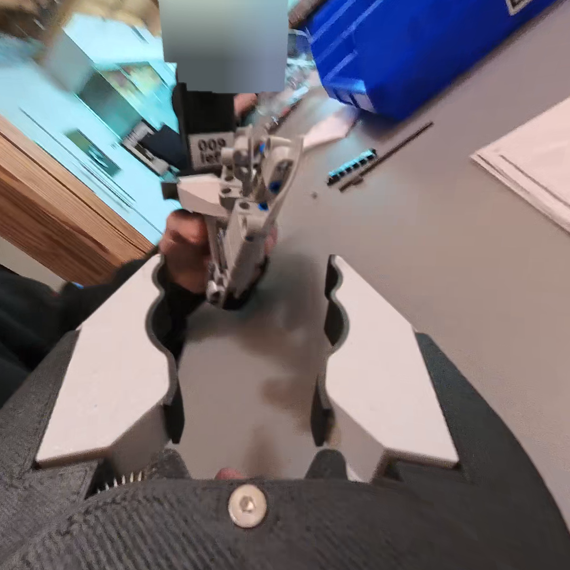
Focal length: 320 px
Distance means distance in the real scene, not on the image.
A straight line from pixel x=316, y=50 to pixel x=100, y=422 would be 543mm long.
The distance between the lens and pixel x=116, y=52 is 4570mm.
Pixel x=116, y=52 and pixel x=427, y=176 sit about 6156mm from each other.
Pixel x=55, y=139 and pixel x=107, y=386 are 4750mm apart.
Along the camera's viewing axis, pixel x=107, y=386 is 69mm out.
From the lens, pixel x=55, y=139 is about 3521mm away.
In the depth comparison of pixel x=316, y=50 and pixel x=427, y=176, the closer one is pixel x=427, y=176.
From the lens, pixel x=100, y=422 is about 61mm away.
